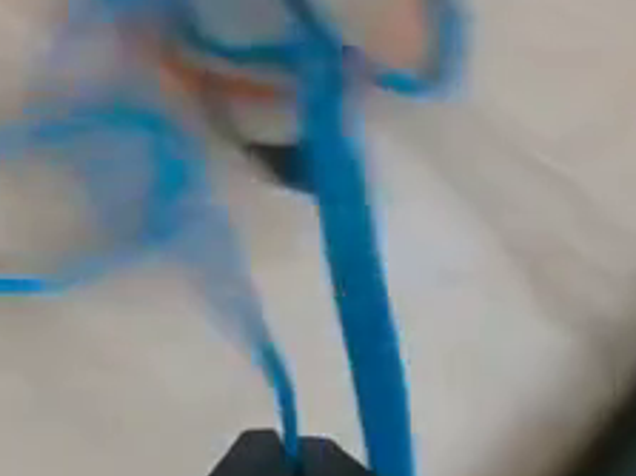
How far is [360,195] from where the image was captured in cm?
20.6

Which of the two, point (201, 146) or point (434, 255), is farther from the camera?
point (434, 255)

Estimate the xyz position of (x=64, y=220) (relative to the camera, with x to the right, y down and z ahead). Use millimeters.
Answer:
(-53, -4, 190)

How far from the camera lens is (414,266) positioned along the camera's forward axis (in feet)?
0.701

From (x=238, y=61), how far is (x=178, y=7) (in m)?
0.016

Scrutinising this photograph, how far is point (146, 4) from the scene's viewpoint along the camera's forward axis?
185 millimetres

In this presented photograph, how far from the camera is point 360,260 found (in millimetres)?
210

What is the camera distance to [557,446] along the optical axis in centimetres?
23.4

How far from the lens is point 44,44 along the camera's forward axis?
0.181 m

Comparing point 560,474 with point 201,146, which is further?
point 560,474

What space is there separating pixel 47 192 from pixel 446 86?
0.289ft

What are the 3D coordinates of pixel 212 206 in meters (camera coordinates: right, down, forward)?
(-0.023, -0.007, 0.197)

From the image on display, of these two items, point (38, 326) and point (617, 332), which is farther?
point (617, 332)

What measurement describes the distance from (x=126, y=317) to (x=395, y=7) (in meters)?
0.086

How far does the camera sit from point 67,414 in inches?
7.79

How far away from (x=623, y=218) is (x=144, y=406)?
0.119 metres

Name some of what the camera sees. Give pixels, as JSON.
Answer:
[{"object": "thin blue rubber band", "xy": [355, 275]}]

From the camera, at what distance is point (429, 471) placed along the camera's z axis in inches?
8.91
